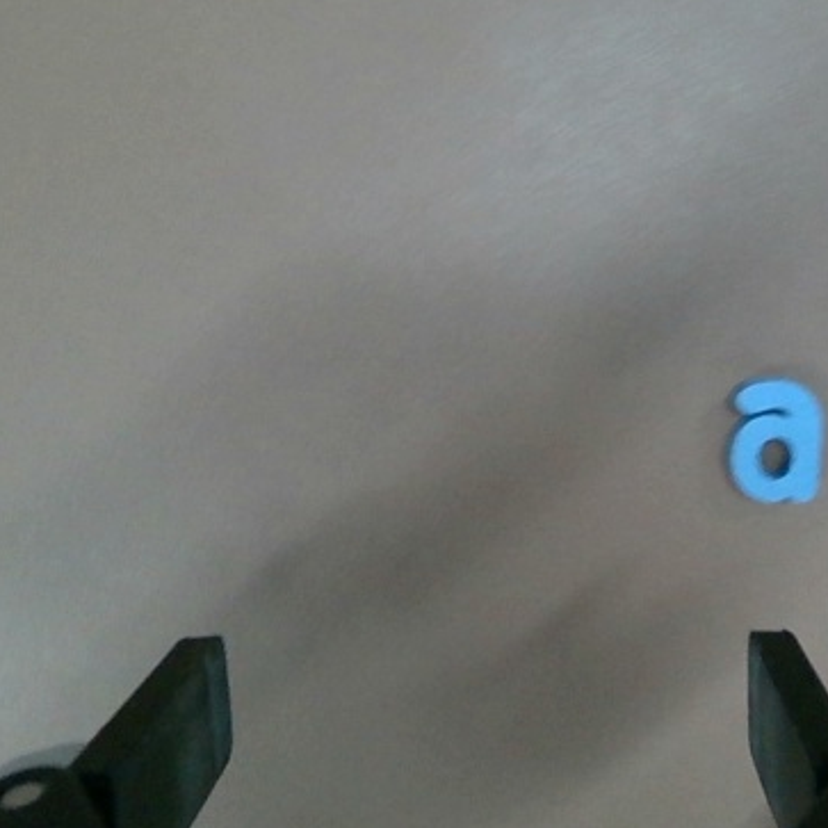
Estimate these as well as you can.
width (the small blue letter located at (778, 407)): 1.0 inches
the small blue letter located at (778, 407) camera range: 9.3 inches
